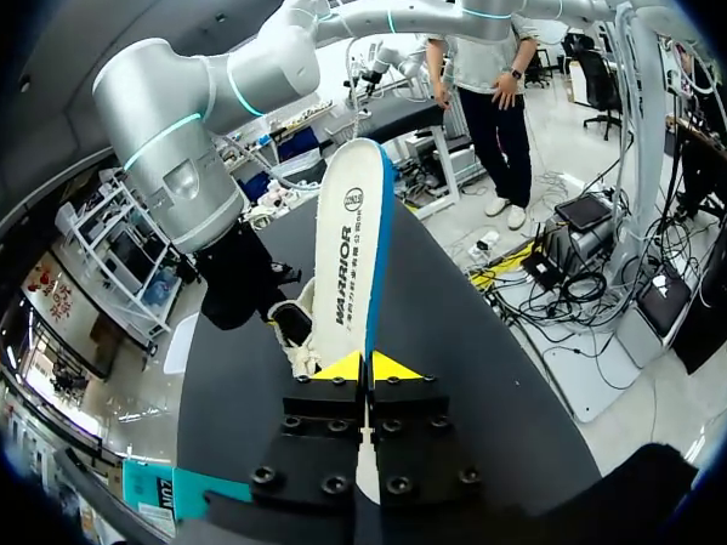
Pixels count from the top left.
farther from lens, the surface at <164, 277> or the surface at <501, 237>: the surface at <164, 277>
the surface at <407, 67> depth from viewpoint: 1092mm
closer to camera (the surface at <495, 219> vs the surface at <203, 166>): the surface at <203, 166>
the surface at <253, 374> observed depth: 436mm
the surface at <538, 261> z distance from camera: 1019mm
